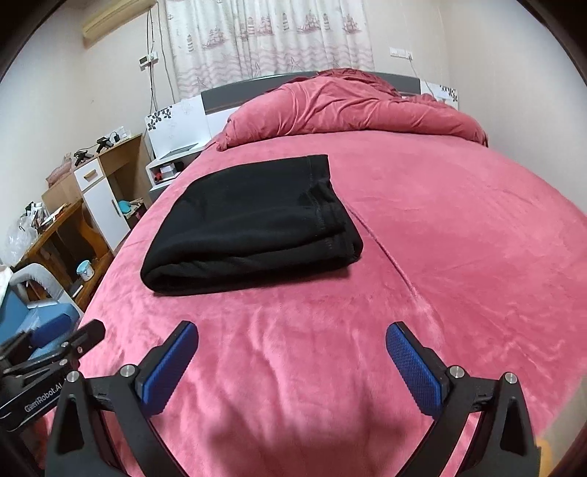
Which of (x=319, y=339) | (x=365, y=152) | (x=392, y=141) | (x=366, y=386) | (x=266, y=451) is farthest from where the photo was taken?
(x=392, y=141)

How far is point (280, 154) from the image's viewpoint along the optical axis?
0.75 metres

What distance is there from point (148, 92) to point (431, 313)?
242.6cm

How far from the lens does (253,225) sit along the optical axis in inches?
10.48

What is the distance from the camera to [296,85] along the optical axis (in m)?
1.01

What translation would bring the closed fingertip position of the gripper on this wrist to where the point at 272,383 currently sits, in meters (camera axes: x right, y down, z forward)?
(-0.019, 0.087, 0.068)

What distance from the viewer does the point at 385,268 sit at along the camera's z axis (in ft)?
0.92

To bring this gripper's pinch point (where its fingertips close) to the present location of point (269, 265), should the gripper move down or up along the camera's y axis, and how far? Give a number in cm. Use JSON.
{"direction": "up", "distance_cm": 2.8}

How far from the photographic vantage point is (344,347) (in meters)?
0.21

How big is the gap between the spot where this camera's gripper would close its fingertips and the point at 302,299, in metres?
0.14

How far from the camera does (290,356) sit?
0.709 ft

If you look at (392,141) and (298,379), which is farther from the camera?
(392,141)

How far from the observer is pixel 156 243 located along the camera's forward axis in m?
0.28

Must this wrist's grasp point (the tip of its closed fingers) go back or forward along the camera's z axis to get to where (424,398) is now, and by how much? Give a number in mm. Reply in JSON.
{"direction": "back", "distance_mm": 67}

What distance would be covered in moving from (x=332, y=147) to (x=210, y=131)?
52.47 inches

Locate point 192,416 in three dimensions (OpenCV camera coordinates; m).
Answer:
(-0.101, 0.161, 0.171)

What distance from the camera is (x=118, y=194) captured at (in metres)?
1.75

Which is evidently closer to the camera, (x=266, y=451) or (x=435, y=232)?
(x=266, y=451)

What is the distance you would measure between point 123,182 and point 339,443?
256.8cm

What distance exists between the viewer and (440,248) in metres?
0.29

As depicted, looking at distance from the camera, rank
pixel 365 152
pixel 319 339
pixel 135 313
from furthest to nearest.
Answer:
1. pixel 365 152
2. pixel 135 313
3. pixel 319 339

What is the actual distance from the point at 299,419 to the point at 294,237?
186 millimetres

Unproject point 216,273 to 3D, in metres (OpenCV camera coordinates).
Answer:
(-0.090, 0.019, 0.262)

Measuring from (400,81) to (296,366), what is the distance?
228.9 cm

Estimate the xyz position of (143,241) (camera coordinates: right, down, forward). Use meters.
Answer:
(-0.347, -0.038, 0.451)

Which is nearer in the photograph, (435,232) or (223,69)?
(435,232)

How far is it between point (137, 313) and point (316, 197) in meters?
0.32
